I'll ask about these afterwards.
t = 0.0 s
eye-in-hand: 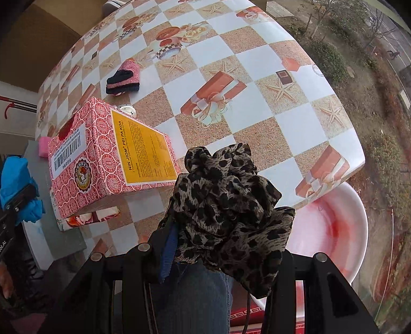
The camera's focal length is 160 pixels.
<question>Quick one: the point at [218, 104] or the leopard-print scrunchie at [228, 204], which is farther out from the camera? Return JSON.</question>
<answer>{"estimate": "point at [218, 104]"}</answer>
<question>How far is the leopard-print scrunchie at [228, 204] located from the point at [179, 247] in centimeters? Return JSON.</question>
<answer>{"estimate_cm": 4.6}</answer>
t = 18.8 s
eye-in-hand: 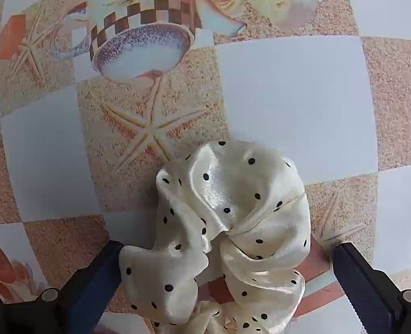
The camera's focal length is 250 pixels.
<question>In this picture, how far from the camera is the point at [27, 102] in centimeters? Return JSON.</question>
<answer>{"estimate_cm": 9.1}</answer>
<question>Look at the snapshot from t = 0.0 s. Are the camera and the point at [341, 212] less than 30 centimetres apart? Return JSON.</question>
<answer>{"estimate": false}</answer>
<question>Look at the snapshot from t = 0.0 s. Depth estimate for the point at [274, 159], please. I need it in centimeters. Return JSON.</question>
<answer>{"estimate_cm": 20.6}</answer>
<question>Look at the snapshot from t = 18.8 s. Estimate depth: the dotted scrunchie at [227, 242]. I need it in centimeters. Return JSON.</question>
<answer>{"estimate_cm": 8.1}</answer>
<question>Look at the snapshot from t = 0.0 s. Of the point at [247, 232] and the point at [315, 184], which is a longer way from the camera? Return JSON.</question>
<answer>{"estimate": "point at [315, 184]"}</answer>
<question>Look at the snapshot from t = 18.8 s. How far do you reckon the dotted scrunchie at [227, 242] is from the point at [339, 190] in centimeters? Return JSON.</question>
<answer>{"estimate_cm": 4.6}</answer>
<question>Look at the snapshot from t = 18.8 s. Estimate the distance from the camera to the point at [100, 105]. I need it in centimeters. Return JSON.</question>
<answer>{"estimate_cm": 8.7}</answer>
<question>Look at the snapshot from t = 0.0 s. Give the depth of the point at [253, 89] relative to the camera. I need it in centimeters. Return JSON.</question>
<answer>{"estimate_cm": 21.6}</answer>
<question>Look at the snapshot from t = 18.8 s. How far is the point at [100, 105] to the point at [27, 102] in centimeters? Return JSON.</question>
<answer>{"estimate_cm": 4.5}</answer>
